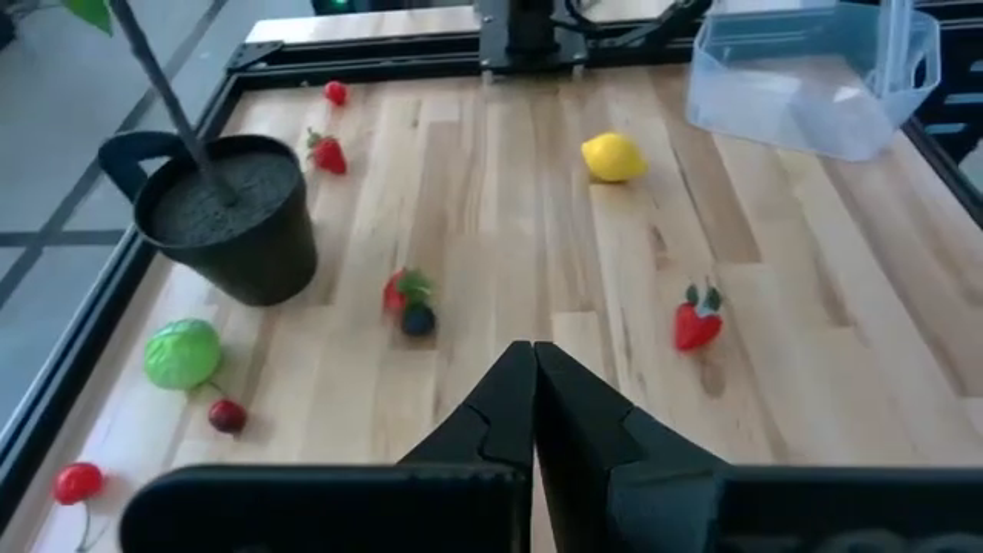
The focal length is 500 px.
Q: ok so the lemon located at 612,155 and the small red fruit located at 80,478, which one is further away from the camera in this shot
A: The lemon
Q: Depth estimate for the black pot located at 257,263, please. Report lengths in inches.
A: Approx. 14.0 in
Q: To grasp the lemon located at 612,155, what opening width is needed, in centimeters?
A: Approx. 4.6 cm
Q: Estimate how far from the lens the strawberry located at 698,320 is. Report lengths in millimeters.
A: Approx. 344 mm
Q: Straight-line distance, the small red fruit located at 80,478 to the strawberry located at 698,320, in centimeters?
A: Approx. 41.8 cm
